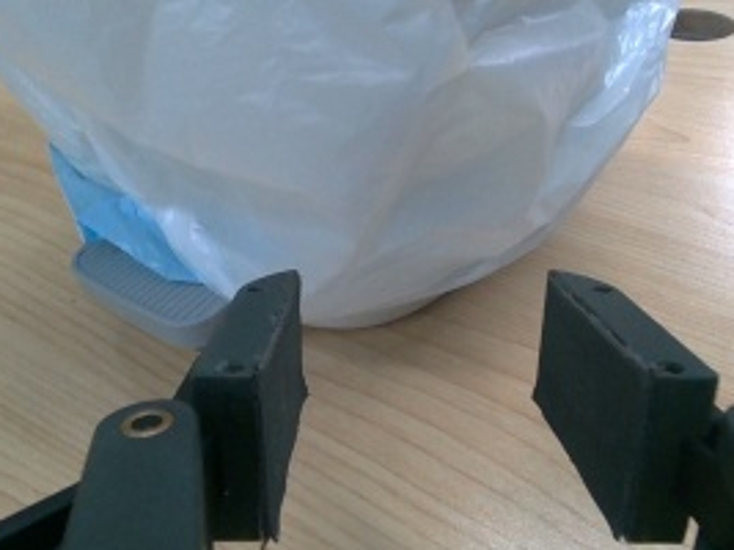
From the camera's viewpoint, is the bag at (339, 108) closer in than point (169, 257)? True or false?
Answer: True
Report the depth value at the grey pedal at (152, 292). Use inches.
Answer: 7.5
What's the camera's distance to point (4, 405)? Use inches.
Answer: 7.8
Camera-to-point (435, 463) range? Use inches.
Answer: 6.6
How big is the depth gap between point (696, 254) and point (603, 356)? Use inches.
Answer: 5.3
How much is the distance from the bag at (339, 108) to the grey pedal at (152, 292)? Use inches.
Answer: 3.9
